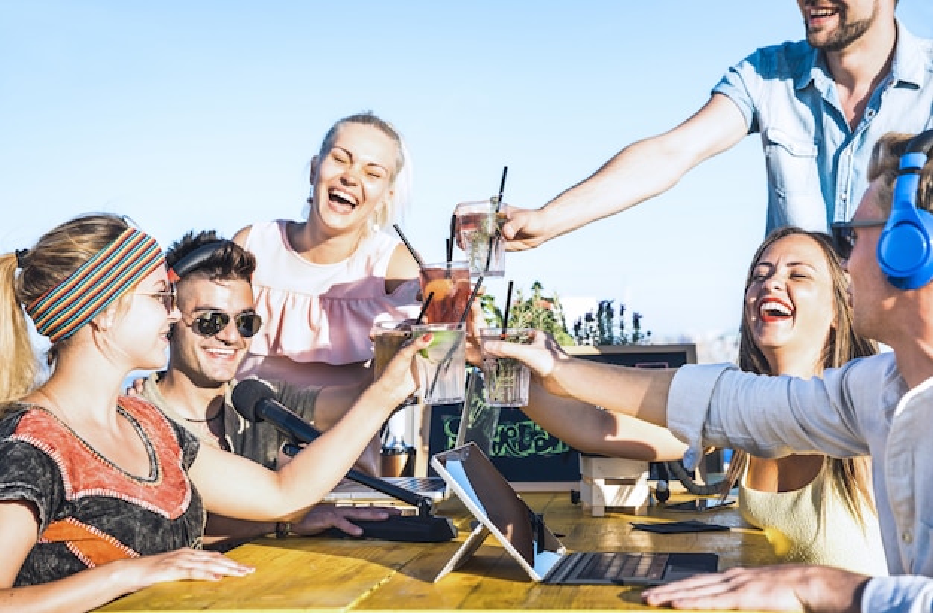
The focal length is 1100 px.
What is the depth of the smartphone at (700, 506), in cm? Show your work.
Edges: (665, 505), (732, 505)
True span across the line of sight ~ 22.5 cm
Span in pixels = 732 - 665 = 67 px
Depth = focal length * true span / span in pixels = 1100 * 22.5 / 67 = 369.4 cm
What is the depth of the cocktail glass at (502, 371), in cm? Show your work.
Edges: (505, 329), (505, 408)
True span across the line of sight ~ 20.8 cm
Span in pixels = 408 - 329 = 79 px
Depth = focal length * true span / span in pixels = 1100 * 20.8 / 79 = 289.6 cm
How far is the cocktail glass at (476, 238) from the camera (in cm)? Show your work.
Edges: (475, 201), (483, 276)
True span across the line of sight ~ 22.4 cm
Span in pixels = sqrt((483 - 475)**2 + (276 - 201)**2) = 75 px
Depth = focal length * true span / span in pixels = 1100 * 22.4 / 75 = 328.5 cm
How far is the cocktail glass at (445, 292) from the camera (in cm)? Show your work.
Edges: (445, 262), (445, 323)
True span across the line of sight ~ 16.8 cm
Span in pixels = 323 - 262 = 61 px
Depth = focal length * true span / span in pixels = 1100 * 16.8 / 61 = 303.0 cm
